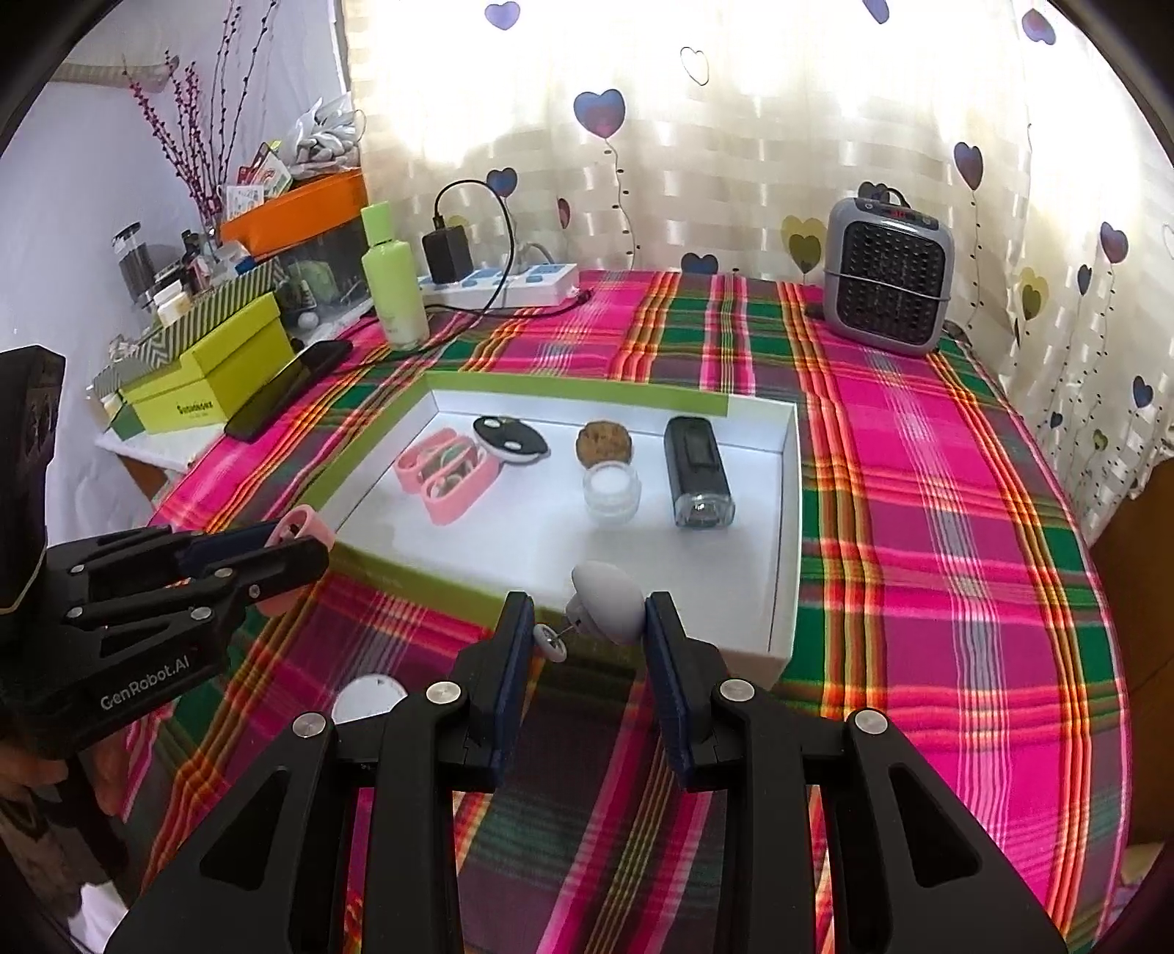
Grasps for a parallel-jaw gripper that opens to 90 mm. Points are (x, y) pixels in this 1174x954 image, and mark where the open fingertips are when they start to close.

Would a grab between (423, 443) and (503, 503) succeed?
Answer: Yes

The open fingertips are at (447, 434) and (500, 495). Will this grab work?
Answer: Yes

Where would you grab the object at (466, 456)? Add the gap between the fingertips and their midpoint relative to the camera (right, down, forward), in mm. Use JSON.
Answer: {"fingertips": [[407, 507], [462, 431]], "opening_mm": 69, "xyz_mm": [-90, -16, 265]}

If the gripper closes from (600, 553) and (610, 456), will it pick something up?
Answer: Yes

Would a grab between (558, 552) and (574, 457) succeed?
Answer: No

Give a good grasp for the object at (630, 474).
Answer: [[566, 504], [660, 495]]

